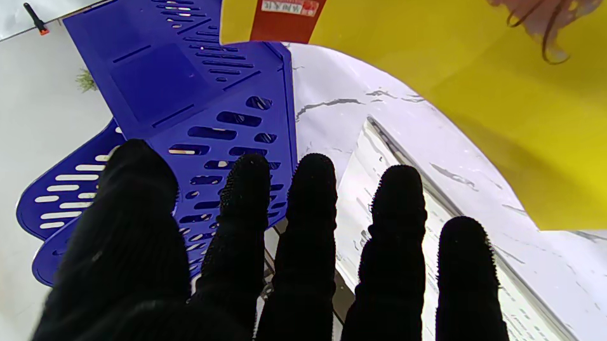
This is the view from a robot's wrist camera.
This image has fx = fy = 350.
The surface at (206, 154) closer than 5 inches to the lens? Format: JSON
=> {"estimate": false}
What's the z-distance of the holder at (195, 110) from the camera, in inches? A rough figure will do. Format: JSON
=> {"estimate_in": 9}
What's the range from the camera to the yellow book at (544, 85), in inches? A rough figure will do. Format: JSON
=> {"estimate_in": 4}
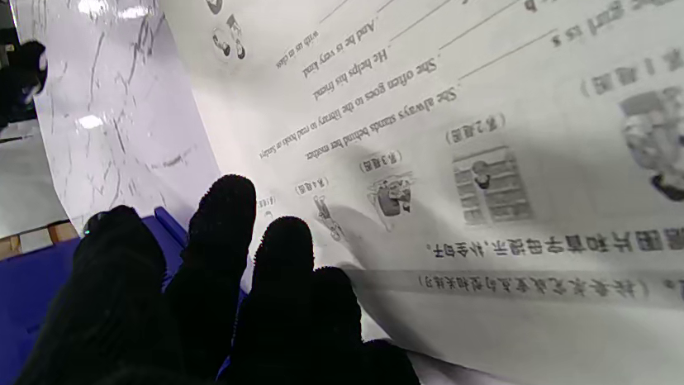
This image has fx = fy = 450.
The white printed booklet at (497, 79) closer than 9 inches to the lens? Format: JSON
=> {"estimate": true}
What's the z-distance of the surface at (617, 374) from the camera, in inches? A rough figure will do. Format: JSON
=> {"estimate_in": 4}
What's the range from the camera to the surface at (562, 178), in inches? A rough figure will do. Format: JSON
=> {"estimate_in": 4}
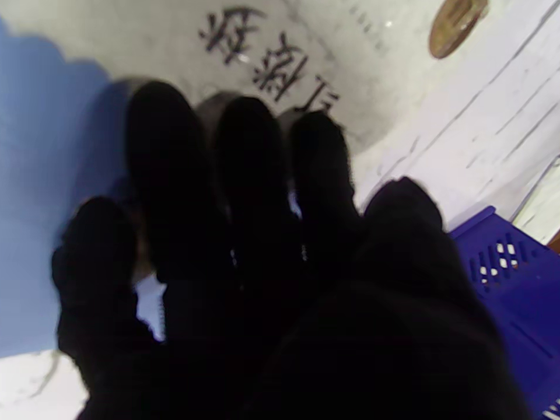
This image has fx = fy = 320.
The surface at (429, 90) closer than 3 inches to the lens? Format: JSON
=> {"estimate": false}
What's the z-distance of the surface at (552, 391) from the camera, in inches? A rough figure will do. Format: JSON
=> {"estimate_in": 9}
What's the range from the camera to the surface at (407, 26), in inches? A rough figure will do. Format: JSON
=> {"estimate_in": 5}
